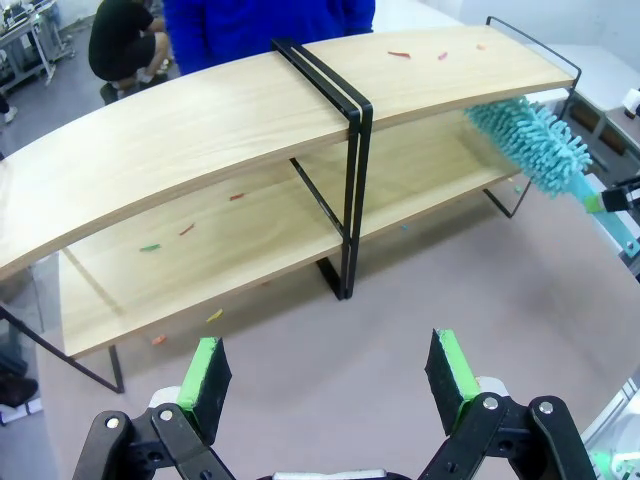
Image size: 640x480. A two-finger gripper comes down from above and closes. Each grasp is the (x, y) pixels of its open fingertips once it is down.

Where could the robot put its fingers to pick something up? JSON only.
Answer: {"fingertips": [[288, 86], [347, 70]]}

